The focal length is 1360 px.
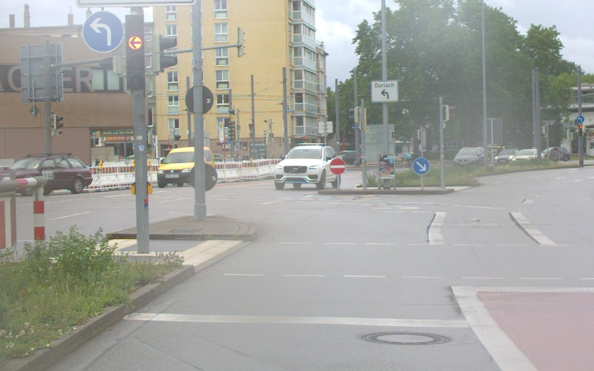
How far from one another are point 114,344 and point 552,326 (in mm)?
3879

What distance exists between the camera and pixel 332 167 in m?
53.8

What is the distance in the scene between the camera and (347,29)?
1865 inches

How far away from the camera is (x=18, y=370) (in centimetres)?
841

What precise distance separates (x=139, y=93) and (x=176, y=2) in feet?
175

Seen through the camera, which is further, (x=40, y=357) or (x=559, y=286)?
(x=559, y=286)

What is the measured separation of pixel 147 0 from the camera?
63.4 feet

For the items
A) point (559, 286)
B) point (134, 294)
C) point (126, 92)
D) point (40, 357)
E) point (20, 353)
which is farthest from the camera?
point (126, 92)

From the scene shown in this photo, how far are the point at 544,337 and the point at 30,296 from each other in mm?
4476

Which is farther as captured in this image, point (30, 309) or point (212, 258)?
point (212, 258)

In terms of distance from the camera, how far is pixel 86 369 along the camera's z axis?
929 centimetres

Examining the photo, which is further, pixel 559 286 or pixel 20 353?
pixel 559 286

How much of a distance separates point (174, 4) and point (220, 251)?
3.67 m

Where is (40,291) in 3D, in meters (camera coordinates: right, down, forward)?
(-2.34, 0.96, 12.38)

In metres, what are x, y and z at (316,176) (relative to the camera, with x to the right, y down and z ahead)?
(0.76, -0.36, 53.80)

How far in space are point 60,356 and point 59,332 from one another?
3.43ft

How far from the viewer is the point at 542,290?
48.9 ft

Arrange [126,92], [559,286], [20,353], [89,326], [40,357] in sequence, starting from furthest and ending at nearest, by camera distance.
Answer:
[126,92]
[559,286]
[89,326]
[40,357]
[20,353]

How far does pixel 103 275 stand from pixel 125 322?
125 cm

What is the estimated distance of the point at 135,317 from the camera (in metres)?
11.9

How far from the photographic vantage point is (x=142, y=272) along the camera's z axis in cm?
1435

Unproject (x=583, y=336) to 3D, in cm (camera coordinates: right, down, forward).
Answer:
(238, 124, 1124)

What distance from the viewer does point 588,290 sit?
14.8 metres
